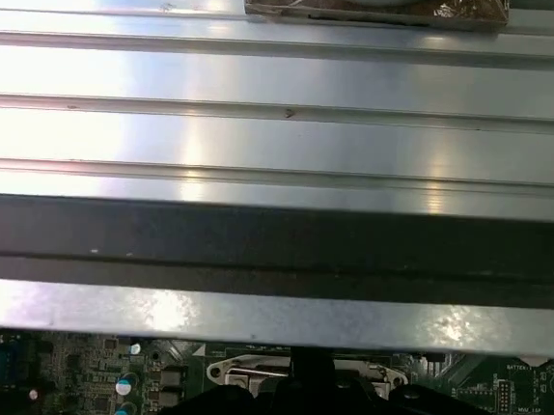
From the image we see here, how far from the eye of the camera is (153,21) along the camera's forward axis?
0.240 metres

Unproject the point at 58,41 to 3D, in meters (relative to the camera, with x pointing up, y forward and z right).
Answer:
(0.103, 0.240, -0.136)

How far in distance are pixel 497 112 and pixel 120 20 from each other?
0.239 metres

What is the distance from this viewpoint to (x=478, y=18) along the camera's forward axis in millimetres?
226

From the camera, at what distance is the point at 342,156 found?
0.228 metres

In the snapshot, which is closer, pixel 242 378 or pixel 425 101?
pixel 242 378

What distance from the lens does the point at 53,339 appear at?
0.659 feet

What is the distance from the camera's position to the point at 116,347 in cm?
19.9

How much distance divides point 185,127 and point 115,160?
46mm

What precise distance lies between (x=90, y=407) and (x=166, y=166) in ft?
0.447

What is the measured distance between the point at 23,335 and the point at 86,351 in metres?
0.035

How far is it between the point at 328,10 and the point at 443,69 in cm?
7.9

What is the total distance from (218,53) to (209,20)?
0.022 meters

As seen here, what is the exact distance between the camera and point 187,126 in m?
0.233

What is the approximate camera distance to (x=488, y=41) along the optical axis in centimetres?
23.3

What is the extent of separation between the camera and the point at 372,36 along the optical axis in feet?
0.772

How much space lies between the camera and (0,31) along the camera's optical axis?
0.240 m

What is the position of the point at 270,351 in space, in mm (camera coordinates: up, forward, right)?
(-74, 196, -3)

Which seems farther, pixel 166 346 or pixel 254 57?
pixel 254 57

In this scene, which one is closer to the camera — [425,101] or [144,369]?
[144,369]

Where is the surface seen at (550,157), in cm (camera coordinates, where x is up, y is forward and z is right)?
(3.0, 22.4, 16.5)
